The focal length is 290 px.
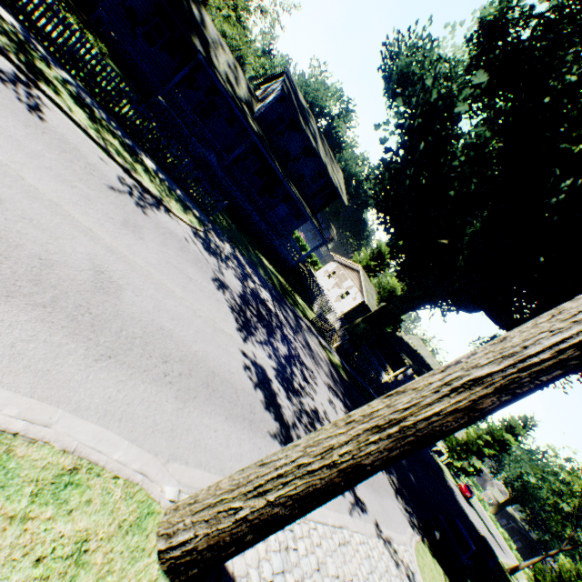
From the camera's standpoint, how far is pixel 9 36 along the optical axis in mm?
8141

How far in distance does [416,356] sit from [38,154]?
44991 millimetres

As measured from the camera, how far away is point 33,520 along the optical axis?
284 cm

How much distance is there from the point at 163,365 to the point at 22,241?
310 cm

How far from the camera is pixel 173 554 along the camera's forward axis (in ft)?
11.5

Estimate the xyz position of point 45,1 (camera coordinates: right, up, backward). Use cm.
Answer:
(-796, 941, -945)

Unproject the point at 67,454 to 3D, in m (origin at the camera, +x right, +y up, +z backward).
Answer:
(-2.62, -1.92, -3.41)

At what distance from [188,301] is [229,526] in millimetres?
5748

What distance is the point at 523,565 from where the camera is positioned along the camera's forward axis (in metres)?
34.0

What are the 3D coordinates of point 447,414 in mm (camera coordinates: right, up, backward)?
(1639, -1288, -3041)

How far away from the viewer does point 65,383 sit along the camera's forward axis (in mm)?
3994

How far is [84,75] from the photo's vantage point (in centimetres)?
1070

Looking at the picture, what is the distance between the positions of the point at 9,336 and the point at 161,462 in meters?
2.73

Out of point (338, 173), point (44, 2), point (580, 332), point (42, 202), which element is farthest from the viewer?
point (338, 173)

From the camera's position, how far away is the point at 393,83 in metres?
19.3

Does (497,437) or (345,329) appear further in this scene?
(497,437)

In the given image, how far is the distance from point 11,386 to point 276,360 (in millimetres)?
8430

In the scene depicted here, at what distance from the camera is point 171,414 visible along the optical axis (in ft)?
17.1

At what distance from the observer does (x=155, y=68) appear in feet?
65.1

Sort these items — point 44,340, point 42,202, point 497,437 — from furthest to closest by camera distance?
point 497,437
point 42,202
point 44,340

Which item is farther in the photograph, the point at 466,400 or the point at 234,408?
the point at 234,408

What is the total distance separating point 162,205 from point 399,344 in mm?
39229

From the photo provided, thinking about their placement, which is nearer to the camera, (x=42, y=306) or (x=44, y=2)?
(x=42, y=306)
